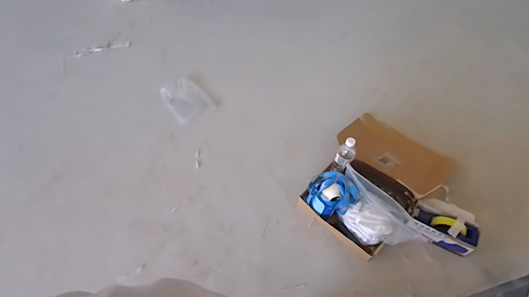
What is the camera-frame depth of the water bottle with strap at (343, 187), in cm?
102.0
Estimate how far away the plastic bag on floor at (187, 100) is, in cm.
146.0
